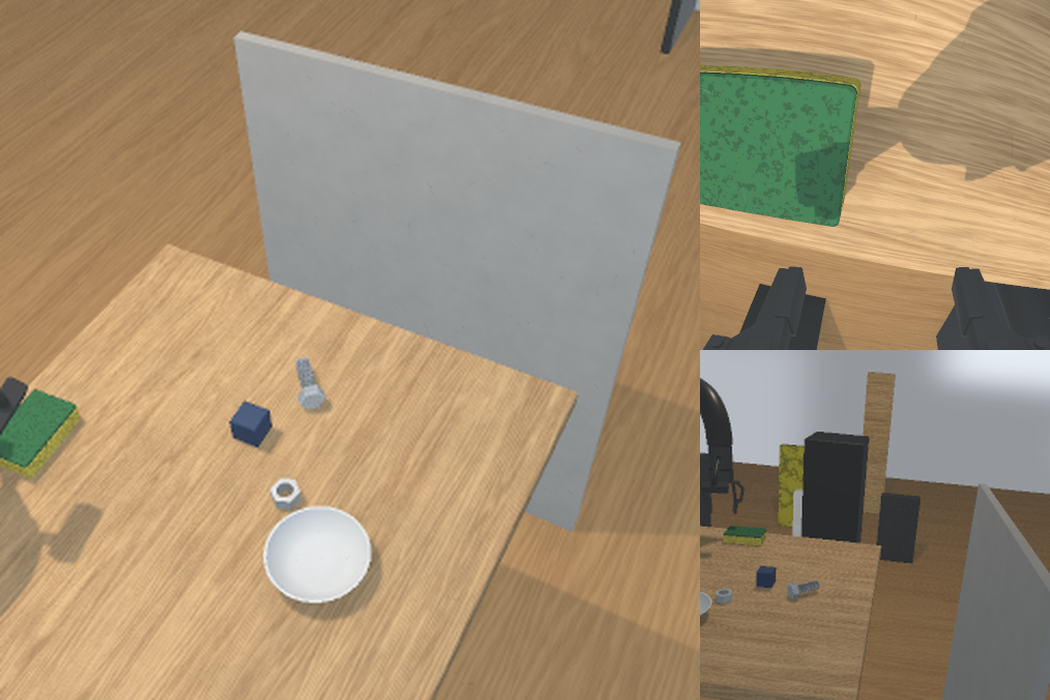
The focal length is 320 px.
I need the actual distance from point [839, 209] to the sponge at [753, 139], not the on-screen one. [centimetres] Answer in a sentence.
My estimate is 5.2 centimetres.
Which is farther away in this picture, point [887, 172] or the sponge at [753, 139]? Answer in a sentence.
That would be point [887, 172].
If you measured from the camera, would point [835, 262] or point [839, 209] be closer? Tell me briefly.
Should be point [839, 209].
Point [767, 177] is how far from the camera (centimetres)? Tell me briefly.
14.2 centimetres.
